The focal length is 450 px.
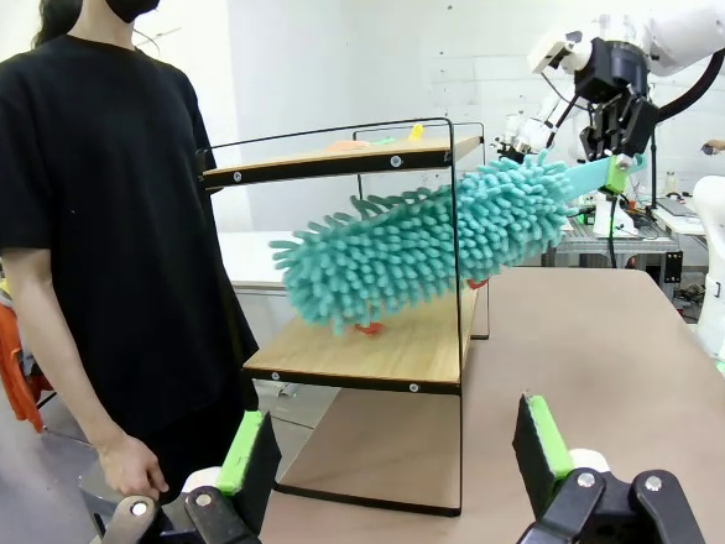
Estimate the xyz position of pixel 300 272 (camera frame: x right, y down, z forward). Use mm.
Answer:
(-52, 0, 370)

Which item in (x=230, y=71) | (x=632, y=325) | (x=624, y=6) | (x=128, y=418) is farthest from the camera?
(x=624, y=6)

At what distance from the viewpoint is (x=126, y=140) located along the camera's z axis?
0.538 metres

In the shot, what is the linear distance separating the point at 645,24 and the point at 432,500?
617mm

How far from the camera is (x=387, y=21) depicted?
3260 mm

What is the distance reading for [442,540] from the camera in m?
0.361

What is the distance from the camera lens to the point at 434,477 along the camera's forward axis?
44.8 cm

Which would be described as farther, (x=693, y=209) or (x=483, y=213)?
(x=693, y=209)

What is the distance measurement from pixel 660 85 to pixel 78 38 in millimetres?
3824

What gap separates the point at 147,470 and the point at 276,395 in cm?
162.1

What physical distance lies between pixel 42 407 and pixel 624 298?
2892 mm

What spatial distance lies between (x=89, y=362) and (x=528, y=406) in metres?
0.592

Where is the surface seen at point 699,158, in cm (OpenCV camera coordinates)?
(279.5, -95.5, 287.8)

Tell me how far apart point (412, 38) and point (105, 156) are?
3.342 metres

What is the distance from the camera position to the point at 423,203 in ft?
1.251

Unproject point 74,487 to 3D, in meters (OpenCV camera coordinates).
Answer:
(-1.274, 0.948, 1.521)

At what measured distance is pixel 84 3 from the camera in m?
0.486

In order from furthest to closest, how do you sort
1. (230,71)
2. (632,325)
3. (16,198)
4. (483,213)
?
(230,71), (632,325), (16,198), (483,213)

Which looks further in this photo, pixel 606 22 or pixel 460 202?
pixel 606 22

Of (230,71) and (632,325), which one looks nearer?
(632,325)

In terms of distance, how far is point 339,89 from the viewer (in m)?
3.144

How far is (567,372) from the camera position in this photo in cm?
61.1

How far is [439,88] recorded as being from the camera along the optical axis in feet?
11.006
